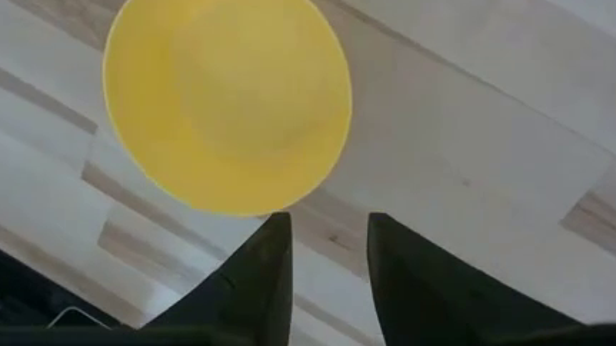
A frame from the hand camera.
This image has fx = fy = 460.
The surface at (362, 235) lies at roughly 10.7in from the camera.
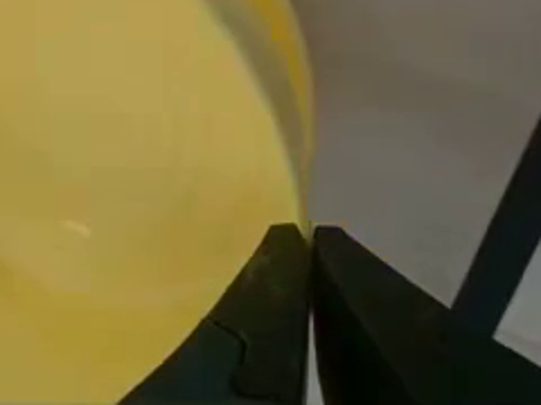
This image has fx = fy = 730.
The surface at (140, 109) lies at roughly 6.2in from the camera.
